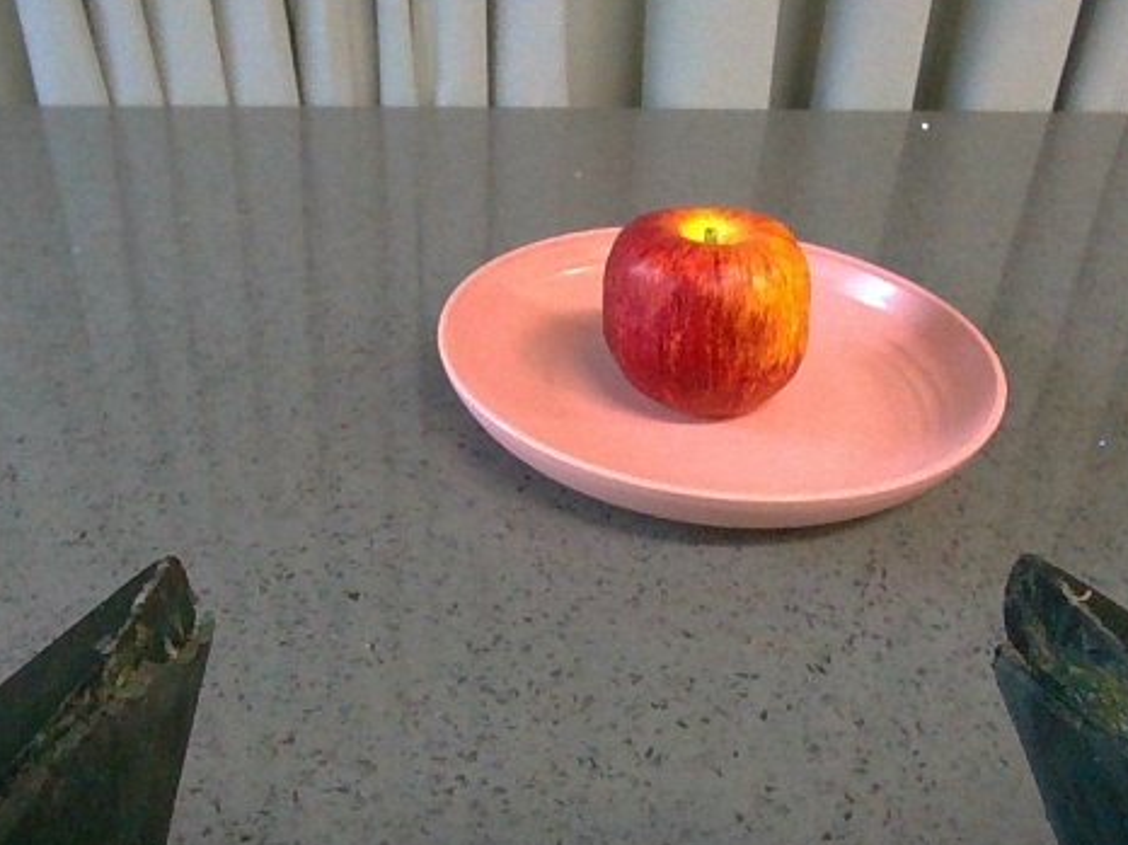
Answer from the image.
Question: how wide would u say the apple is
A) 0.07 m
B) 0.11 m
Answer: A

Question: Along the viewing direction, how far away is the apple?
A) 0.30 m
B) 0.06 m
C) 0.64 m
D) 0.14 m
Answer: A

